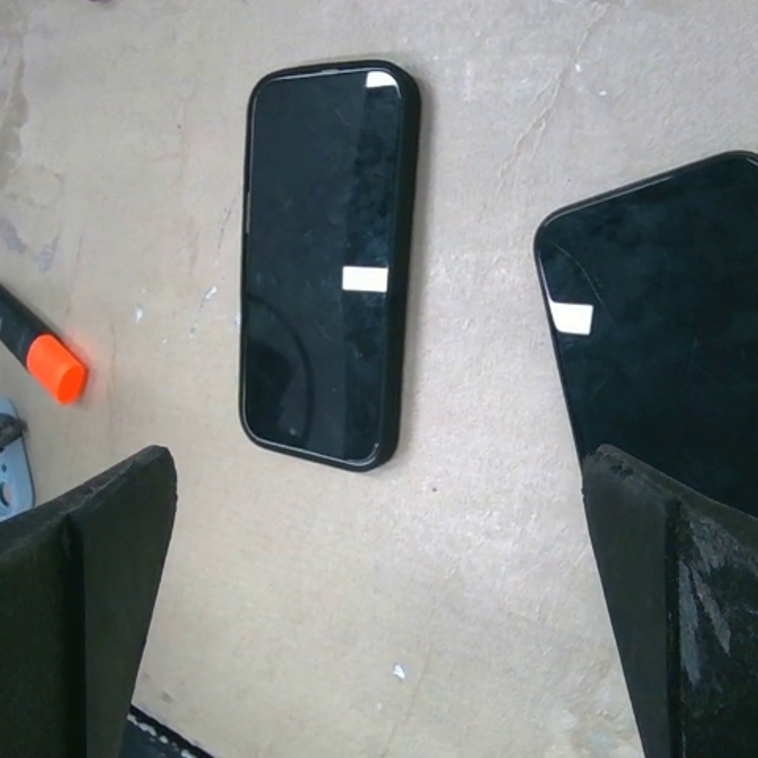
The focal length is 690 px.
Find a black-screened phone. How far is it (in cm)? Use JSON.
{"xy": [333, 114], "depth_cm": 25.2}
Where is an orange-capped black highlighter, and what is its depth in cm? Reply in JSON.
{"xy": [13, 322], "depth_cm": 38.4}
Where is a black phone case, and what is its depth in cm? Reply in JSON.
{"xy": [405, 201], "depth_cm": 24.5}
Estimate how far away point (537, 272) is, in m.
0.22
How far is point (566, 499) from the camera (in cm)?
23.2
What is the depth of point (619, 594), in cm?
12.8
